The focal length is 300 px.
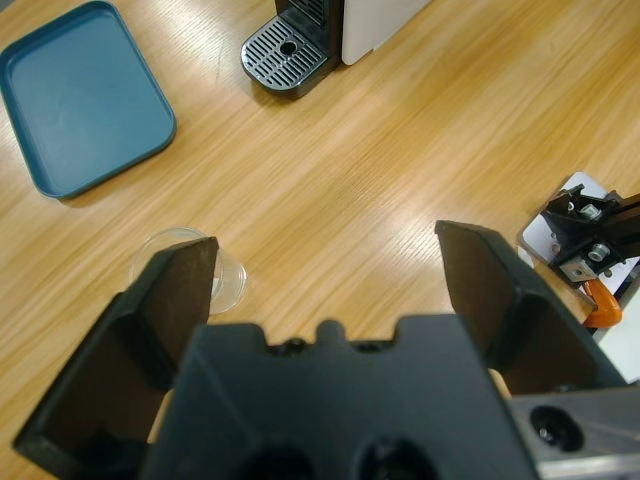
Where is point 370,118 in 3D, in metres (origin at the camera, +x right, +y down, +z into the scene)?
(0.051, -0.166, 0.349)

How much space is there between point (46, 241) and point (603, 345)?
0.610 meters

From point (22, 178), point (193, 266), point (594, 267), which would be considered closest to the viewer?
point (193, 266)

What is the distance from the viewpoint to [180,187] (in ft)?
1.096

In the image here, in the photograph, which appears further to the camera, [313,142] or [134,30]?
[134,30]

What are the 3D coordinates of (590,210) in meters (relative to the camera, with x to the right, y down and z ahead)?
(0.262, -0.048, 0.291)

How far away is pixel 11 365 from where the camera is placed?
0.988ft

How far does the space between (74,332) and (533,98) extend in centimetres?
58.2

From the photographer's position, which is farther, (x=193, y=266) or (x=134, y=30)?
(x=134, y=30)

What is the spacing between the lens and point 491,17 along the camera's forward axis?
373 millimetres

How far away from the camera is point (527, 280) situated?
76 mm

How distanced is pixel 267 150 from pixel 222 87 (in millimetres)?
99

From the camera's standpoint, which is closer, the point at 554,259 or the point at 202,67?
the point at 554,259

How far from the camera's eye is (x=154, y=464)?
41 mm

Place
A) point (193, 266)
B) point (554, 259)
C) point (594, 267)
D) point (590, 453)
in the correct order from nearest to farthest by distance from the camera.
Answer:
point (590, 453) → point (193, 266) → point (594, 267) → point (554, 259)

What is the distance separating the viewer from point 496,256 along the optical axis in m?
0.085

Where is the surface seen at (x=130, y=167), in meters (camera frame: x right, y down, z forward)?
(-0.224, -0.105, 0.337)

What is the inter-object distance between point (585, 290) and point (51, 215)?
58.2 centimetres

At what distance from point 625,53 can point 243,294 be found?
576 mm

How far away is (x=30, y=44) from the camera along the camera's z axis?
359mm

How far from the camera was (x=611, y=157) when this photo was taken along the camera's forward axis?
1.120ft

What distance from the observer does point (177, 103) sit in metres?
0.351

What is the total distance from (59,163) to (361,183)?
1.142 feet
